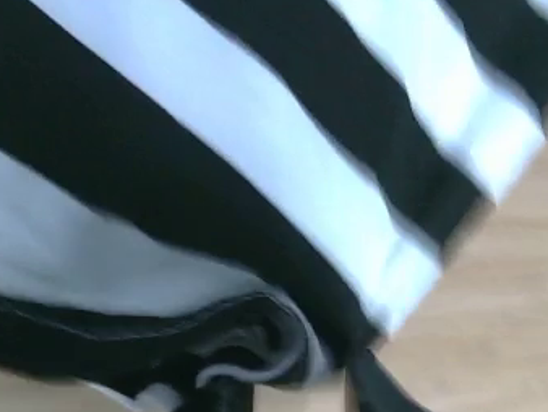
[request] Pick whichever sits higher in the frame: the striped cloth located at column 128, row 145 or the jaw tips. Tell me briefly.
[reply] In the frame, the striped cloth located at column 128, row 145 appears higher than the jaw tips.
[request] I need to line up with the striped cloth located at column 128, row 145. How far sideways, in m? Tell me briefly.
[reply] Probably 0.032 m to the left.
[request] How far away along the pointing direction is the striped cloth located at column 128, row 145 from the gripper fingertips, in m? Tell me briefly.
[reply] Something like 0.017 m.
